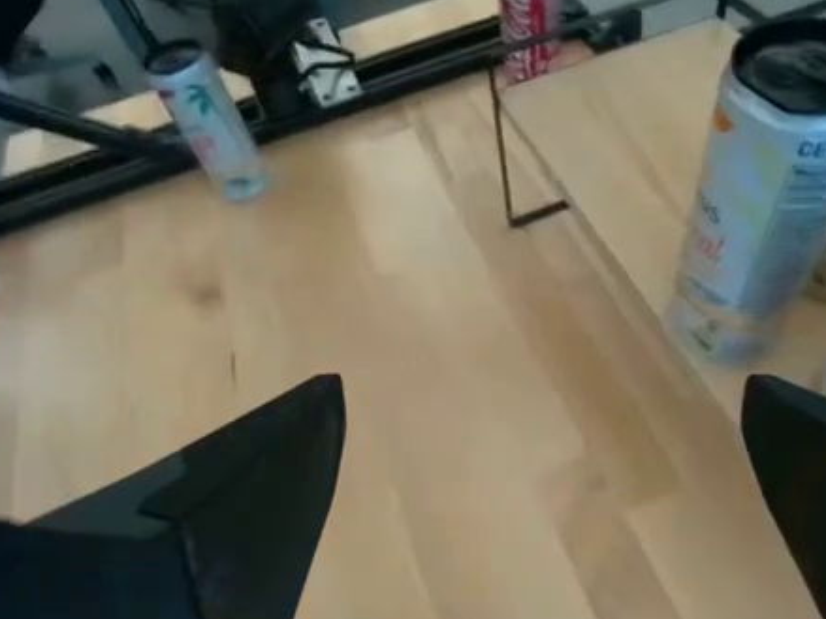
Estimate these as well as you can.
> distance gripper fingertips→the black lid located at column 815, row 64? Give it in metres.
The distance from the fingertips to the black lid located at column 815, row 64 is 0.171 m.
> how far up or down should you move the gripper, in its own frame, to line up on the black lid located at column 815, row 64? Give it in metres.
For the arm to point straight at the black lid located at column 815, row 64, its up/down shift in the end effector's frame is 0.061 m up.
